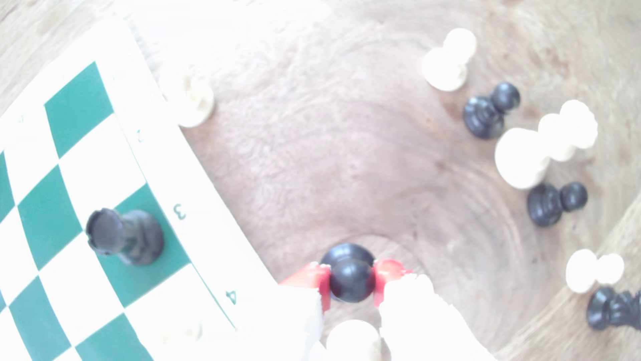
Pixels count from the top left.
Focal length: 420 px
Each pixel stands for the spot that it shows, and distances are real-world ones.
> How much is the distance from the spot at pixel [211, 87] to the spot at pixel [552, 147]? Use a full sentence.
Between the spot at pixel [211, 87] and the spot at pixel [552, 147], the distance is 14 cm.
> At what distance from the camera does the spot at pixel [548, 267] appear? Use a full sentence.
The spot at pixel [548, 267] is at a depth of 15 cm.
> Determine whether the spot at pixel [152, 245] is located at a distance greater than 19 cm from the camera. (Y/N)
N
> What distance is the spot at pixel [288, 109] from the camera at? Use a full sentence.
The distance from the camera to the spot at pixel [288, 109] comes out to 16 cm.
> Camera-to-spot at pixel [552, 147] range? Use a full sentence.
The z-distance from the camera to the spot at pixel [552, 147] is 13 cm.
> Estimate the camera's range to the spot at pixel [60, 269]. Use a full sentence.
The distance from the camera to the spot at pixel [60, 269] is 14 cm.
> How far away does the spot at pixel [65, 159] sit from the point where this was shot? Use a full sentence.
The depth of the spot at pixel [65, 159] is 15 cm.
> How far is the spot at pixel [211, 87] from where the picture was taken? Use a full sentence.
From the lens, the spot at pixel [211, 87] is about 16 cm away.
